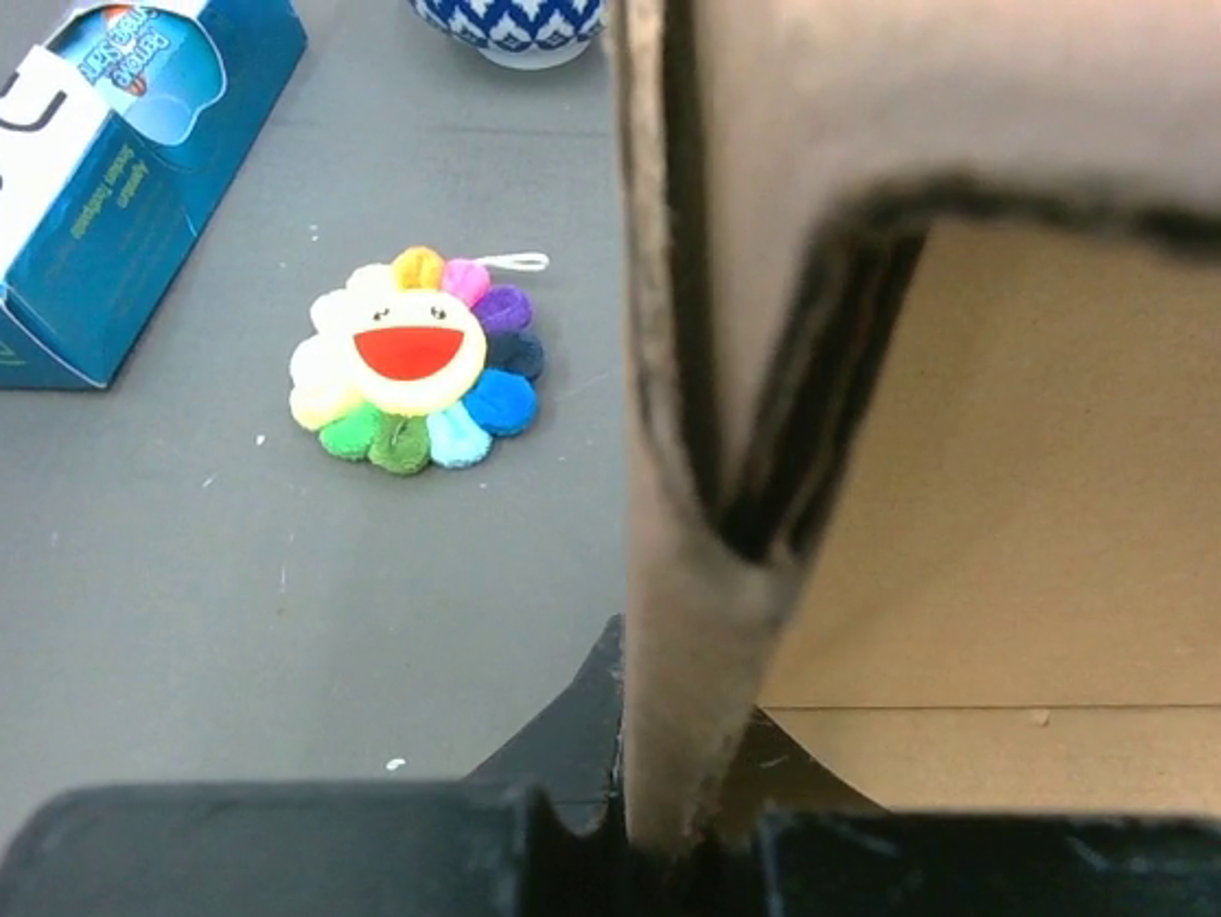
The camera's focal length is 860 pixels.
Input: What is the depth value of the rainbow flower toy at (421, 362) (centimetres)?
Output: The depth is 23.7 cm.
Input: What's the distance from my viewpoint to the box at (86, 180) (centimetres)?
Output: Looks like 24.5 cm.
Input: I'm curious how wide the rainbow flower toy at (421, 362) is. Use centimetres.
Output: Close to 7.0 cm.
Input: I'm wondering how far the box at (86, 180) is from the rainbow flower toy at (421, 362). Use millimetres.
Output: Estimated: 114 mm.
